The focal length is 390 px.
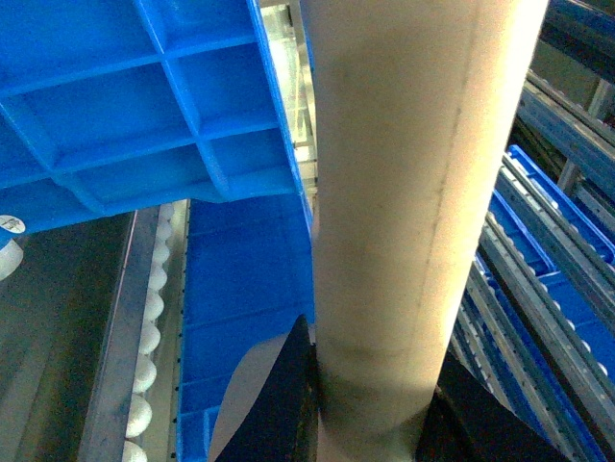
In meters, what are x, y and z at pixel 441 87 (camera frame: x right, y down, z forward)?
(0.015, -0.018, 0.046)

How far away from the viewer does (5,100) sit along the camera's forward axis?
122 mm

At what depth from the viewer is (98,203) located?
0.514 feet

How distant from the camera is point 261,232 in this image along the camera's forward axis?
0.497 metres

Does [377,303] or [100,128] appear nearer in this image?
[377,303]

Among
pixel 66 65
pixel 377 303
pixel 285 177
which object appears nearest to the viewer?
pixel 377 303

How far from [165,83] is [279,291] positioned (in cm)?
32.4

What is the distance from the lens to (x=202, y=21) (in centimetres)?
11.9

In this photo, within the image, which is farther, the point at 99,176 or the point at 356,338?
the point at 99,176

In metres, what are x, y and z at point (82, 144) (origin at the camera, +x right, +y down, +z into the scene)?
(-0.087, -0.035, 0.141)

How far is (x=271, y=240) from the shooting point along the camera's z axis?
1.592 feet

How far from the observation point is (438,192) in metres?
0.053

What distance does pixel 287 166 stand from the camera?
162 millimetres

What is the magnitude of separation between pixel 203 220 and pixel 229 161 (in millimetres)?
387

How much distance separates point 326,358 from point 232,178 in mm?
108

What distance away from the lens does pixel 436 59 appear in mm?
44

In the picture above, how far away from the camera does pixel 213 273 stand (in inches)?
18.17

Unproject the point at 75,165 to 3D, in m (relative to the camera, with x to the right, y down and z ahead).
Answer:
(-0.087, -0.027, 0.138)

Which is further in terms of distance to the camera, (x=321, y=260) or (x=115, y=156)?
(x=115, y=156)

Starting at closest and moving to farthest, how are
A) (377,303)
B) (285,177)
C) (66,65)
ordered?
(377,303) → (66,65) → (285,177)

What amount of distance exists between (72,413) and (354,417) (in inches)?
7.98

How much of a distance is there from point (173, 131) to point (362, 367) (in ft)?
0.364
